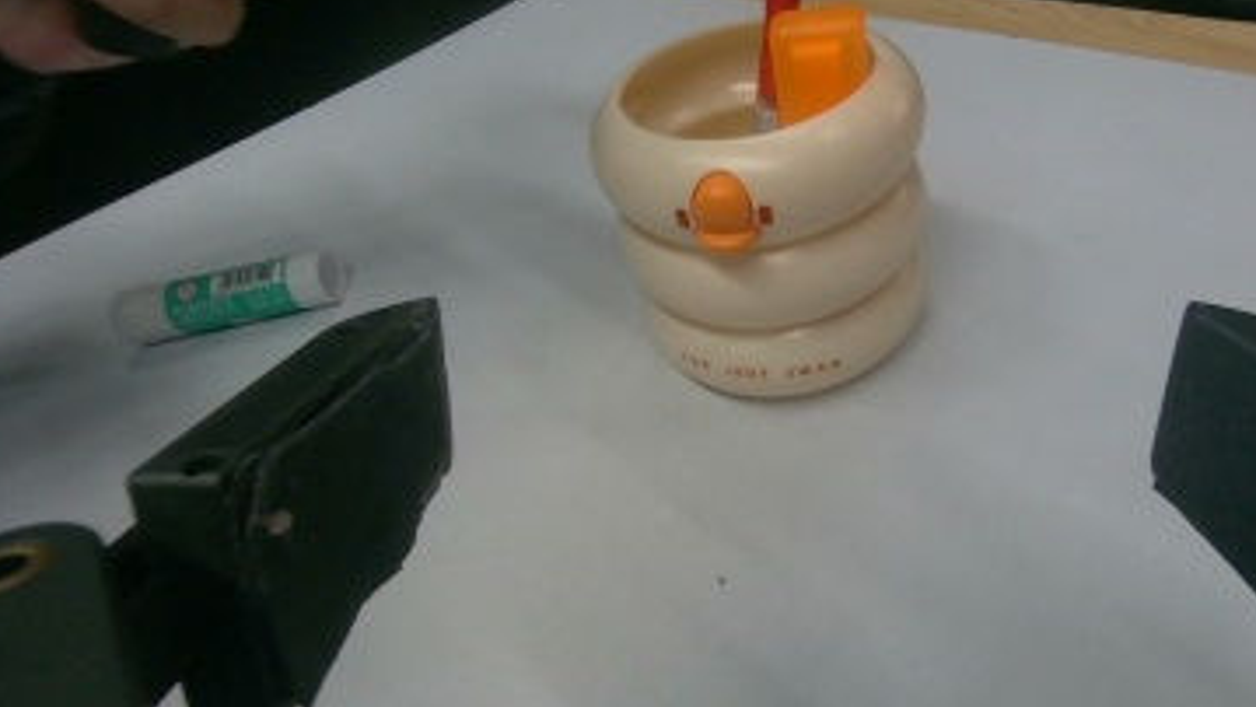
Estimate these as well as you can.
<question>What does the glue stick measure across (cm)? Digits only.</question>
<answer>2.5</answer>
<question>Depth comparison between the glue stick and the cream holder: which is farther?</question>
<answer>glue stick</answer>
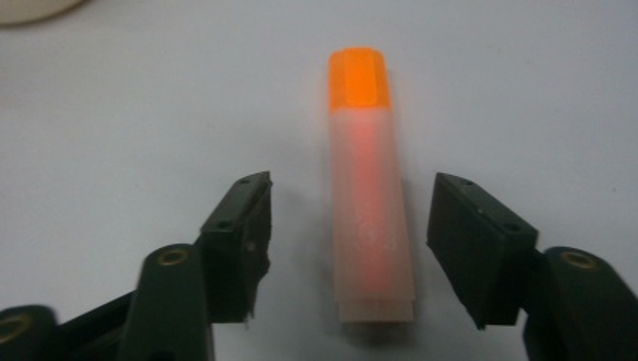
<question>What does the highlighter measure across (cm)? Digits only.</question>
<answer>2.6</answer>
